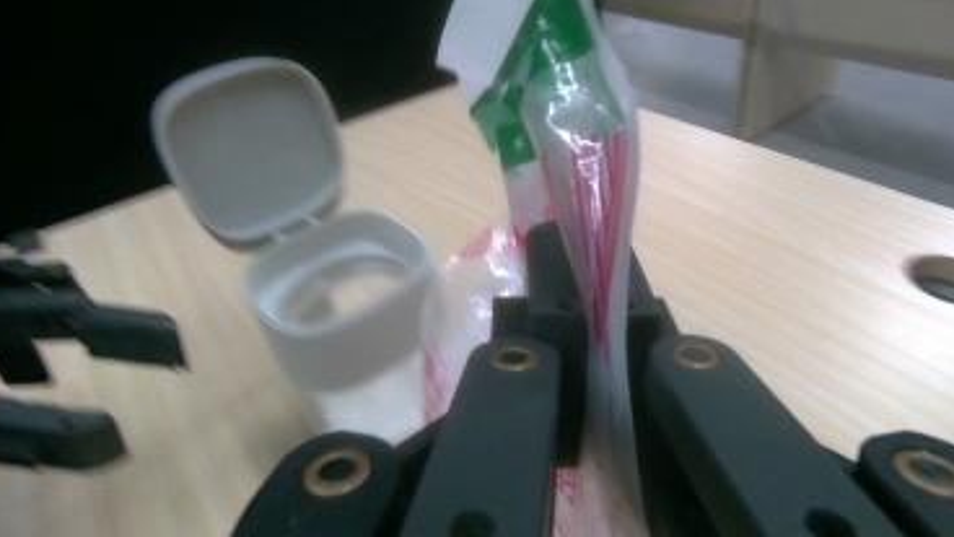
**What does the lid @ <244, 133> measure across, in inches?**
3.0 inches

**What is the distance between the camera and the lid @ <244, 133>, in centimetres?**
24.9 centimetres

